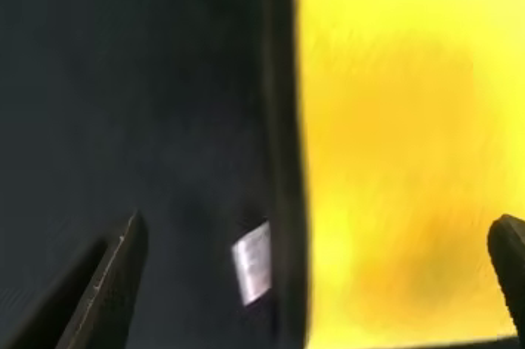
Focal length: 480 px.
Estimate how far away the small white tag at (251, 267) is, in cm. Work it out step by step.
Actual size ≈ 2.6 cm
Edge pixels: (250, 233), (253, 301)
Apparent size = √((253 − 250)² + (301 − 233)²) = 68 px
Distance = focal length × actual size / apparent size = 480 × 2.6 / 68 = 18.4 cm
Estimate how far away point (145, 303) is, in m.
0.175
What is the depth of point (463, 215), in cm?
16.3
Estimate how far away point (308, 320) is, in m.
0.174
